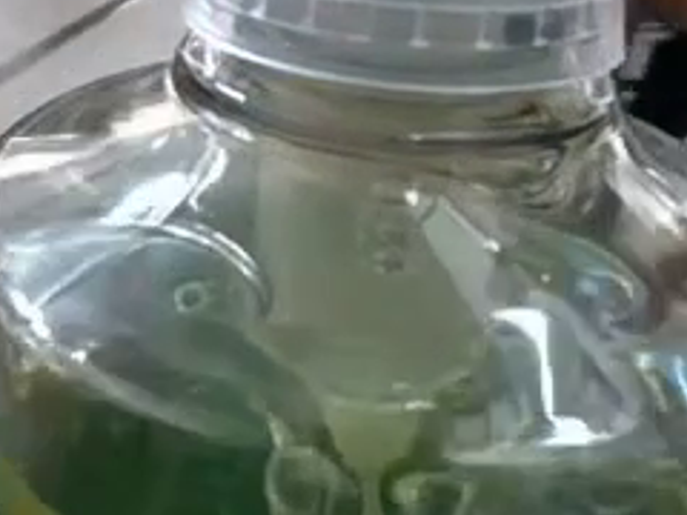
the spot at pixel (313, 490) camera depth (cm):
6
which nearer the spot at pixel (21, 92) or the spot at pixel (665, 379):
spot at pixel (665, 379)
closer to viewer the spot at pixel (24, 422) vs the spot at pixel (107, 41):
spot at pixel (24, 422)
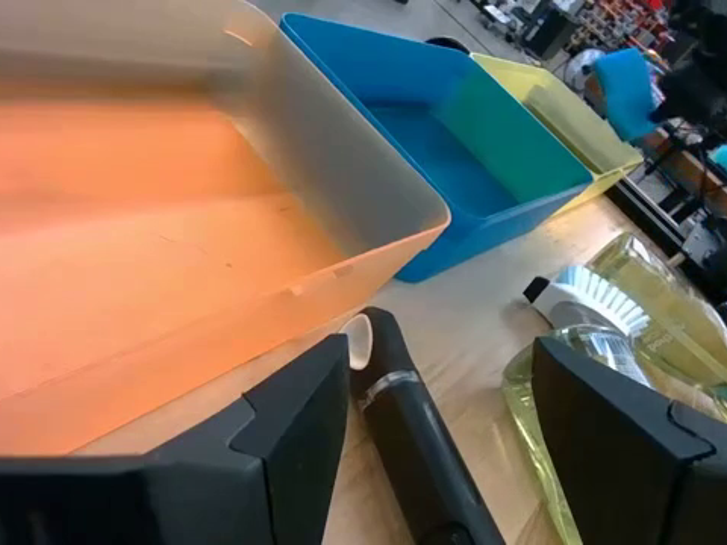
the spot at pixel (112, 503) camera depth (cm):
4
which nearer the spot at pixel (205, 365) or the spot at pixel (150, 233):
spot at pixel (205, 365)
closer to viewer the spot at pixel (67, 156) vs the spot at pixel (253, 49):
spot at pixel (67, 156)
